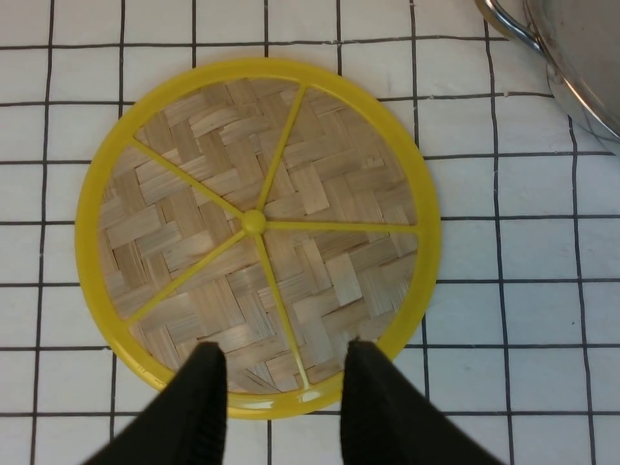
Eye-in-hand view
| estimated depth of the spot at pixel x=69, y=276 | 13.9 in |
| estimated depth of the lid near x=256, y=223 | 12.7 in |
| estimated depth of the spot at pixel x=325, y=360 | 13.0 in |
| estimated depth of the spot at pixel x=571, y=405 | 14.0 in |
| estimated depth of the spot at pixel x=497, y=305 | 14.3 in |
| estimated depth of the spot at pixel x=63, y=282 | 13.9 in |
